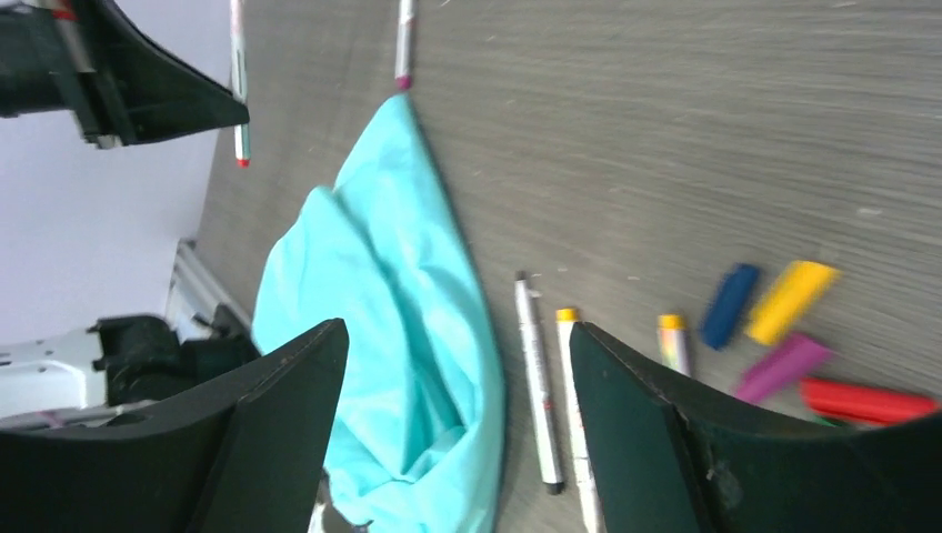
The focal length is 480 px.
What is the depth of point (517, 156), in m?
0.318
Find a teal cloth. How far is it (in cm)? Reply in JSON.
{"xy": [368, 265], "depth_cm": 38.6}
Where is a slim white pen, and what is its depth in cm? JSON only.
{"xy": [541, 402], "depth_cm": 28.8}
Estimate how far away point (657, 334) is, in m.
0.250
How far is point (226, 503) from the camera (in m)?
0.074
